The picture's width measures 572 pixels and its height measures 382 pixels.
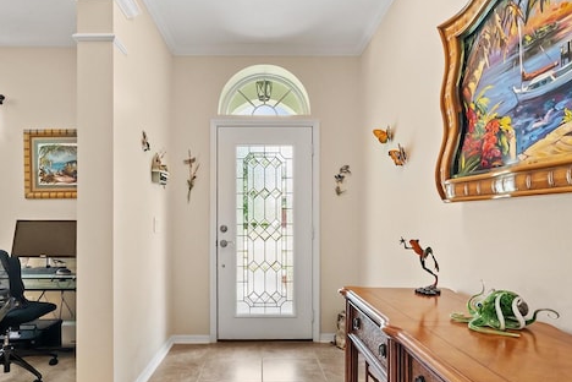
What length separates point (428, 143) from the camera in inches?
84.9

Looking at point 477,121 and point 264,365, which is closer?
point 477,121

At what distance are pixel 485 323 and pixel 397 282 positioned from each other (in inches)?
55.6

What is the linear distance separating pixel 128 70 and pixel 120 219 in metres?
0.95

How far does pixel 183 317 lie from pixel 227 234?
0.88m

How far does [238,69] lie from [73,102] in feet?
5.13

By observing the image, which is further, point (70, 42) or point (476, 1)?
point (70, 42)

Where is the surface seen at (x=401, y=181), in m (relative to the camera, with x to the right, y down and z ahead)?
(0.75, -0.05, 2.56)

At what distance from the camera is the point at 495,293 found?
1.19m

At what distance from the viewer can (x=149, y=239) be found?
279 centimetres

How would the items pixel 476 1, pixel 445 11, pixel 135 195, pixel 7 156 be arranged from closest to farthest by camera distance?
1. pixel 476 1
2. pixel 445 11
3. pixel 135 195
4. pixel 7 156

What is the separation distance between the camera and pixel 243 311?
139 inches

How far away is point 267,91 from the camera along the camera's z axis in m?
3.91

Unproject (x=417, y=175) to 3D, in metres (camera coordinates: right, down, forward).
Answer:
(0.76, -0.08, 2.30)

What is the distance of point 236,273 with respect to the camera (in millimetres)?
3541

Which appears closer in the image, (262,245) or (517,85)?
(517,85)

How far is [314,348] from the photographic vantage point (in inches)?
132

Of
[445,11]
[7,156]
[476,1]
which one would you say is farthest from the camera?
[7,156]

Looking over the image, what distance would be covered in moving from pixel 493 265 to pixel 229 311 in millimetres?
2512

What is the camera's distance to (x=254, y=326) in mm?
3514

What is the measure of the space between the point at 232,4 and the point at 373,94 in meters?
1.31

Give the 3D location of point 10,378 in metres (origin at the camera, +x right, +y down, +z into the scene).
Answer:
(-2.00, 1.36, 2.58)

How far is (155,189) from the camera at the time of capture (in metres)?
2.99
